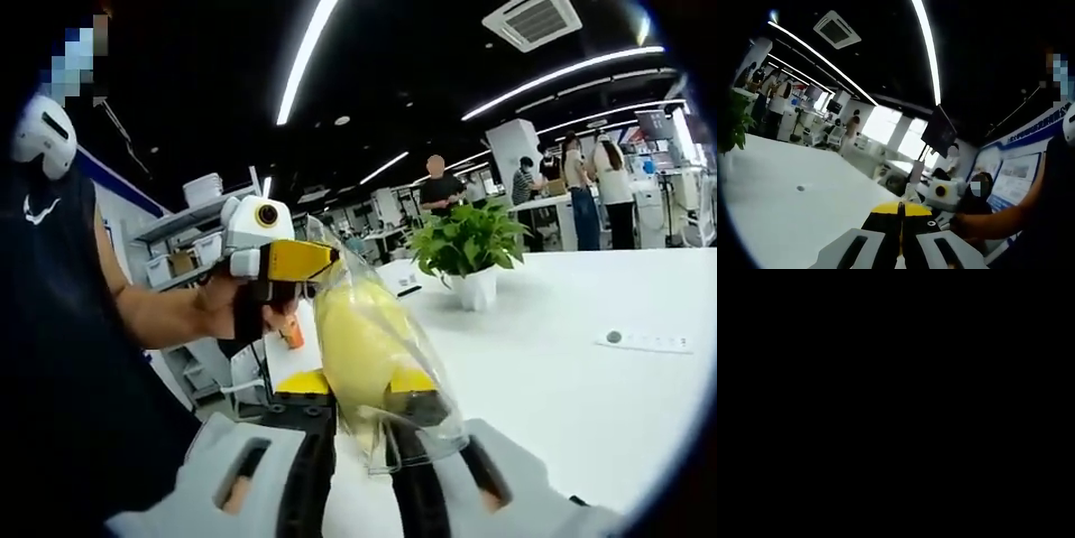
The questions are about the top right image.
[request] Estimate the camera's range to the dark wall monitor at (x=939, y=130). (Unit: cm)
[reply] 103.6 cm
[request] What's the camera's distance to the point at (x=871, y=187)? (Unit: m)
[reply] 0.864 m
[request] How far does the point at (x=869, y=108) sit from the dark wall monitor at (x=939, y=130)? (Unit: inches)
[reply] 207.8 in
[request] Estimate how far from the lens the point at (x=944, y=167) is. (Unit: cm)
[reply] 411.1 cm
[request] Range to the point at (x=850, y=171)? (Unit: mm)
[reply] 939 mm
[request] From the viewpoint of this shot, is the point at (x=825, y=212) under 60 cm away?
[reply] Yes
